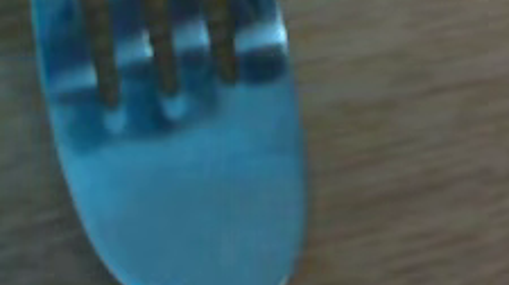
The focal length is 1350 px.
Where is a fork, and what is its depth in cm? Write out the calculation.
Pixel: (186, 173)
Opposite edges: (75, 207), (302, 166)
Size in pixels = √((302 - 75)² + (207 - 166)²) = 231 px
True size ≈ 2.5 cm
Depth = focal length × true size / size in pixels = 1350 × 2.5 / 231 = 14.6 cm
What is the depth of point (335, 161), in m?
0.148
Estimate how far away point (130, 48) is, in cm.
14.7
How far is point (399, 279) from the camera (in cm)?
14.7
